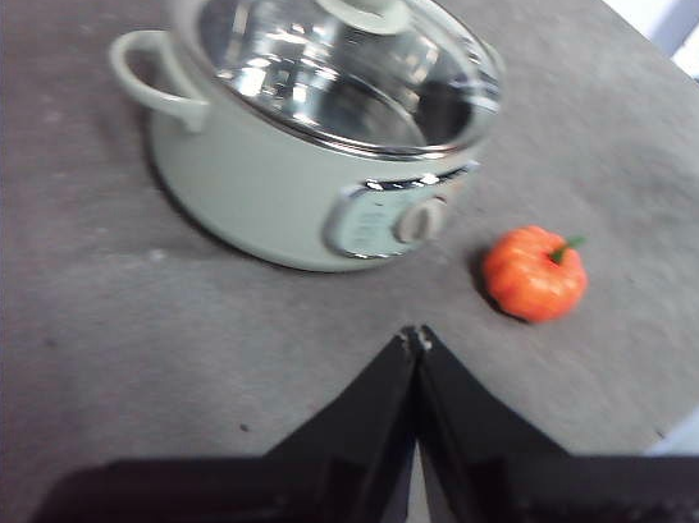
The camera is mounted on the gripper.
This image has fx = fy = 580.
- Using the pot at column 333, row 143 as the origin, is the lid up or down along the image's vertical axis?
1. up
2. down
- 1. up
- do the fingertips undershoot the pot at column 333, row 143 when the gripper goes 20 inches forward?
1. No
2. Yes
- 1. No
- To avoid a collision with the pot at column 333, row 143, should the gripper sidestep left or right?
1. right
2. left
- 1. right
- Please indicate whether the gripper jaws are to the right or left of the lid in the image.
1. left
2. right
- 2. right
